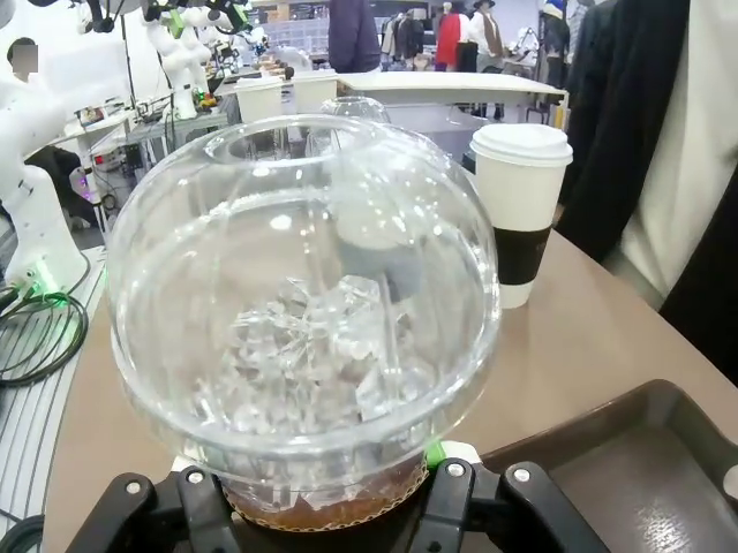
Nearer to camera: pixel x=521, y=320, or pixel x=160, y=89? pixel x=521, y=320
Say which is more distant from the camera: pixel x=668, y=483 or pixel x=674, y=295. pixel x=674, y=295
Is pixel x=42, y=68 more in the foreground than pixel x=640, y=475? True or false? false
